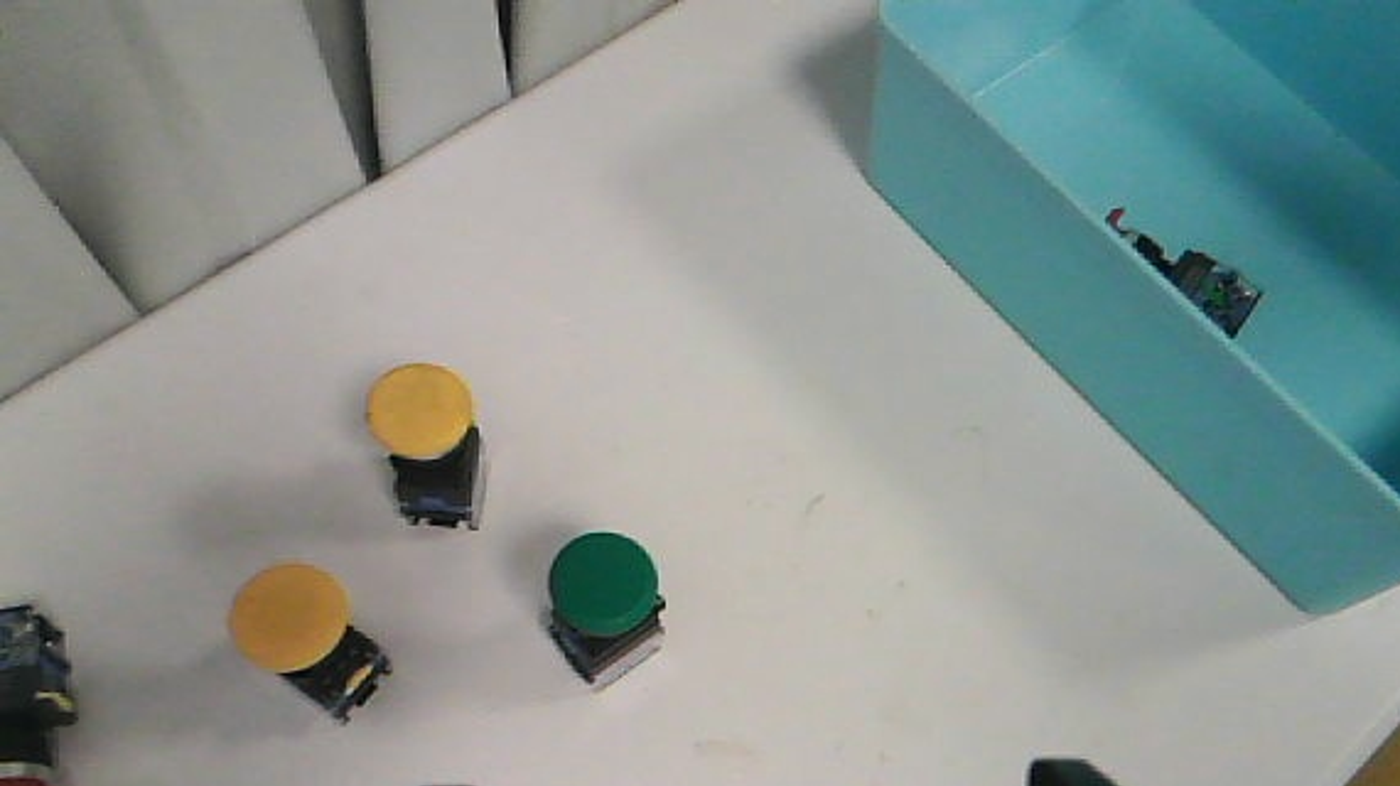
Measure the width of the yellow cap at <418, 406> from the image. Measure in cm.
Probably around 3.8 centimetres.
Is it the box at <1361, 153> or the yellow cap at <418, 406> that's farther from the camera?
It would be the box.
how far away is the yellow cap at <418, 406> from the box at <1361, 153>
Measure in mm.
484 millimetres or so.
